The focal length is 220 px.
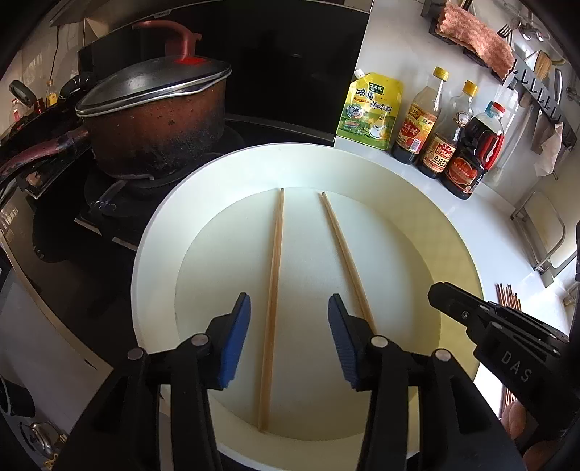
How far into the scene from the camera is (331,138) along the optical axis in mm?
427

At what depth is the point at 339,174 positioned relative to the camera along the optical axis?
10.01 inches

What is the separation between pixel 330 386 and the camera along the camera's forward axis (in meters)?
0.139

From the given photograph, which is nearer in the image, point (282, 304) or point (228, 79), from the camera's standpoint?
point (282, 304)

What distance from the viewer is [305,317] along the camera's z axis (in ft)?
0.563

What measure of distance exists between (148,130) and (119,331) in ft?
0.618

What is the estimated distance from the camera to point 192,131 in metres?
0.187

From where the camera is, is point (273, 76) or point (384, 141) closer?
point (273, 76)

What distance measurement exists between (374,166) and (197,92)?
0.672ft

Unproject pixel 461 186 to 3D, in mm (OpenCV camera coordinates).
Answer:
(399, -131, 389)

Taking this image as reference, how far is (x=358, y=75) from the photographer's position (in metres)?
0.361

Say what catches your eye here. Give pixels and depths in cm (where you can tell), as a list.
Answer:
- yellow seasoning pouch (369, 108): 40.4 cm
- wall rack (536, 90)
- lidded brown pot (156, 123): 15.2 cm
- large white round tray (156, 232): 13.9 cm

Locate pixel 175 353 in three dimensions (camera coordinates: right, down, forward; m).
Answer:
(-0.042, 0.041, 0.068)

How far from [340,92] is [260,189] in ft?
0.937

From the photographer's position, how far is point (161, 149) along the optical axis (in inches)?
6.94

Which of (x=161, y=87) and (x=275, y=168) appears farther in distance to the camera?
(x=275, y=168)

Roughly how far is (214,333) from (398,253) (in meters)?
0.215

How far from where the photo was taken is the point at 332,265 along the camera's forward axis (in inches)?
8.14
